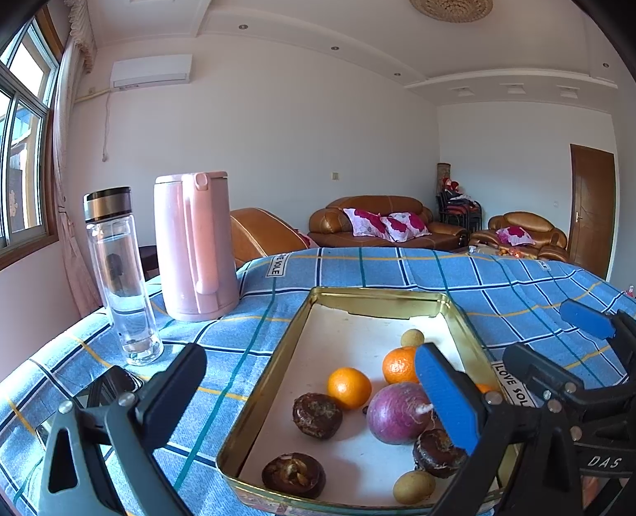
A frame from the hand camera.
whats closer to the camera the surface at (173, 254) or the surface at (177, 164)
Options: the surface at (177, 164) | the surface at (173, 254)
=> the surface at (173, 254)
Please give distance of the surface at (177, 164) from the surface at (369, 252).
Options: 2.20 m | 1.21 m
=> 2.20 m
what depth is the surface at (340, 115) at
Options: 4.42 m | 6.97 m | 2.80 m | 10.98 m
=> 2.80 m
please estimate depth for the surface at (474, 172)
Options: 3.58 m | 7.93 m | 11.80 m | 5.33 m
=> 3.58 m
